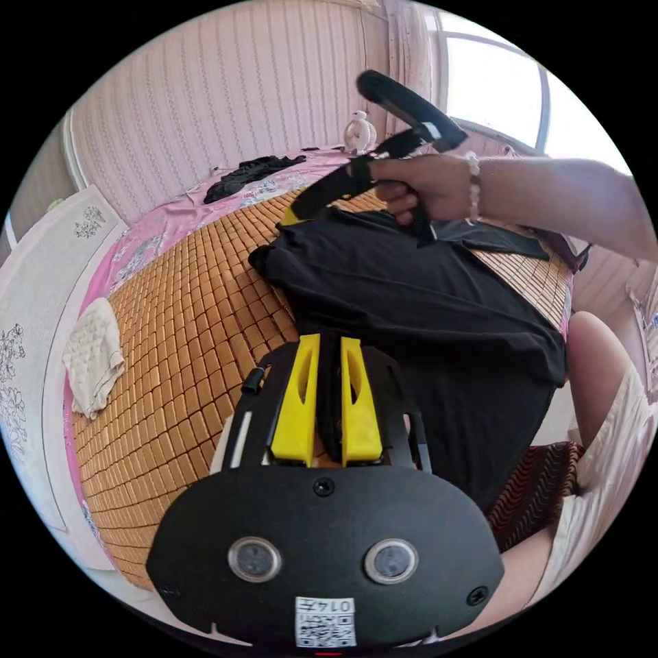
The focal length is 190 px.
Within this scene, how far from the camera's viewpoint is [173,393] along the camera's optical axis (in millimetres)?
280

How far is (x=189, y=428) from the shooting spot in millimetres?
248

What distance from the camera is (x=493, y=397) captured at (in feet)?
0.802

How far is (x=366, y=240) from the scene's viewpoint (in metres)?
0.449

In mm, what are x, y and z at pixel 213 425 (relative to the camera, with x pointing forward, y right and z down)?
(252, -186, 141)

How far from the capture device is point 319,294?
34.6 cm

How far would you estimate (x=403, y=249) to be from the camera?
427mm

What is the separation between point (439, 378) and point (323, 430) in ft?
0.621

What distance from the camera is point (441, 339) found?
0.299 m

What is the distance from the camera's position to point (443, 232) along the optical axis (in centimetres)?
47.4

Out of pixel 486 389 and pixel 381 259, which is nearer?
pixel 486 389

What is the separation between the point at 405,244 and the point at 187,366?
56.3 cm

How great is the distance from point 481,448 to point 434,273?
35.5 centimetres

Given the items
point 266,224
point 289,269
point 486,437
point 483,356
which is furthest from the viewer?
point 266,224

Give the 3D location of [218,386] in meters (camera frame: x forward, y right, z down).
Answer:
(0.284, -0.189, 0.085)

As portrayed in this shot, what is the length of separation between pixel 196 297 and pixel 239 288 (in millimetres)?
122

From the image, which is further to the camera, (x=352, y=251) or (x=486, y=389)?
(x=352, y=251)

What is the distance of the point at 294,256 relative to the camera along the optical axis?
39.7cm

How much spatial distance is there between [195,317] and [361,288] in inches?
14.36

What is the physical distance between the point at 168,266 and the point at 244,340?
0.518 meters

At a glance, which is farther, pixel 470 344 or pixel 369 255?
pixel 369 255

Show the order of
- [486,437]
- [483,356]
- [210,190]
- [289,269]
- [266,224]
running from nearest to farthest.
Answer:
[486,437]
[483,356]
[289,269]
[266,224]
[210,190]

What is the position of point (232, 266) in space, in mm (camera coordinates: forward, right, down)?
(437, -254, -175)
